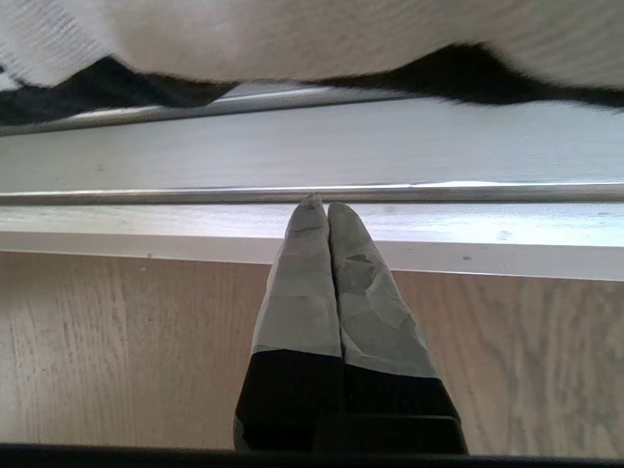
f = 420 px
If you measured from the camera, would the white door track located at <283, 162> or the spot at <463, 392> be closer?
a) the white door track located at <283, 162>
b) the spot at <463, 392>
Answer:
a) the white door track located at <283, 162>
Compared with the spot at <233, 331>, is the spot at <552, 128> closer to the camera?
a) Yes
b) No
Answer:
a) Yes
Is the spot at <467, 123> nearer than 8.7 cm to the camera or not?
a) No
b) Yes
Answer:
a) No
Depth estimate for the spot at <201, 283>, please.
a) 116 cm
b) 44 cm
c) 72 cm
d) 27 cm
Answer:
d) 27 cm
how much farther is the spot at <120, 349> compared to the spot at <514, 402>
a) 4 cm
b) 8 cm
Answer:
b) 8 cm
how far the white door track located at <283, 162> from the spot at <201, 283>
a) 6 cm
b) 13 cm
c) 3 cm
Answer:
b) 13 cm
